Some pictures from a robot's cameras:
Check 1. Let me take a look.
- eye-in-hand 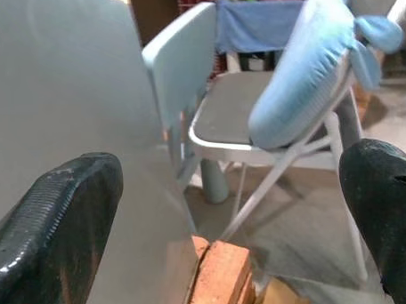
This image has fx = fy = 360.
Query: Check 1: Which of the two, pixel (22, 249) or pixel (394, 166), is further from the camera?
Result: When pixel (22, 249) and pixel (394, 166) are compared by camera distance, the farther is pixel (394, 166).
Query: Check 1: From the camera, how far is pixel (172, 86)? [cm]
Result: The range from the camera to pixel (172, 86) is 77 cm.
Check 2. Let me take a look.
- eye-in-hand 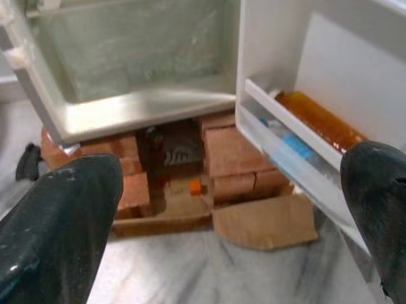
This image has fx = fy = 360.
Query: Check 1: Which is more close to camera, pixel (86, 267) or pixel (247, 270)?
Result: Of pixel (247, 270) and pixel (86, 267), the one nearer the lens is pixel (86, 267).
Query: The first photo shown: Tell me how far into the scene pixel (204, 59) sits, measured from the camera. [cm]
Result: By my estimate, pixel (204, 59) is 92 cm from the camera.
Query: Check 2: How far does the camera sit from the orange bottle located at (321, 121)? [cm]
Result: Measured from the camera, the orange bottle located at (321, 121) is 57 cm away.
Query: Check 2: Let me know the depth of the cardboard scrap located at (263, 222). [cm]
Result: By my estimate, the cardboard scrap located at (263, 222) is 83 cm from the camera.
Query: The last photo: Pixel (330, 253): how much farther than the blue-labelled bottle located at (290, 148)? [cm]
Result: From the viewpoint, pixel (330, 253) is farther than the blue-labelled bottle located at (290, 148) by approximately 29 cm.
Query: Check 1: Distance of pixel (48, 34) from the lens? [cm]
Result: The camera's distance to pixel (48, 34) comes out to 35 cm.
